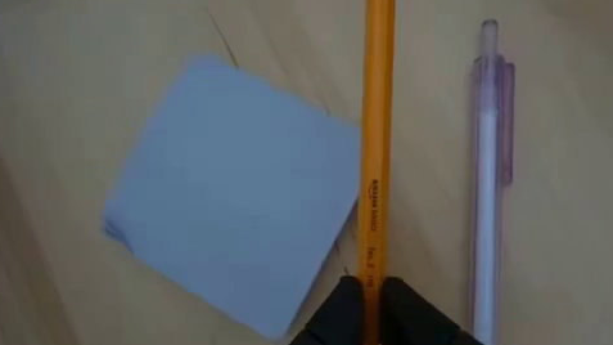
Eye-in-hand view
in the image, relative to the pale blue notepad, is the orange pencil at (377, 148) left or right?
Right.

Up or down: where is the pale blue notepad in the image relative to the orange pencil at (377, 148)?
Down.

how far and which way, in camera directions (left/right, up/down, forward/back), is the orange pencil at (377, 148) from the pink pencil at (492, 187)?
1.7 inches left, 0.2 inches up, 1.6 inches back.

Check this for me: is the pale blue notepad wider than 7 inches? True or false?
False.

